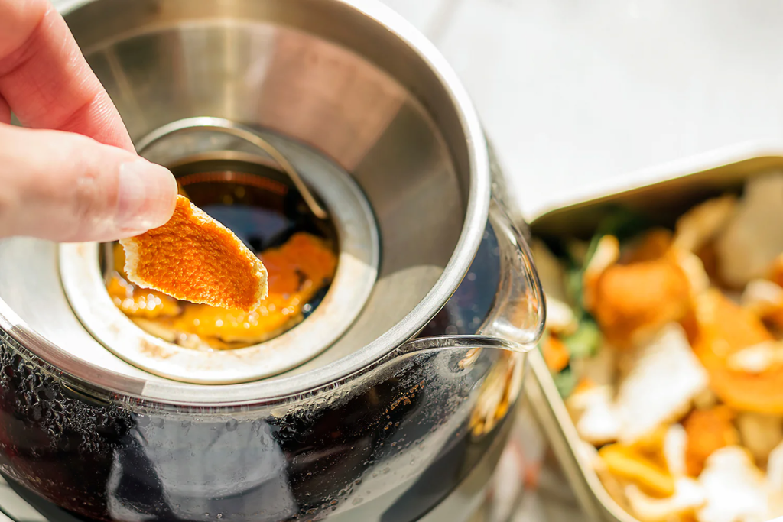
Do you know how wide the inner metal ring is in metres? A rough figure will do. 0.06m
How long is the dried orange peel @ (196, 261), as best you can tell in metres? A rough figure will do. 0.03m
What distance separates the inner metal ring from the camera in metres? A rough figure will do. 0.23m
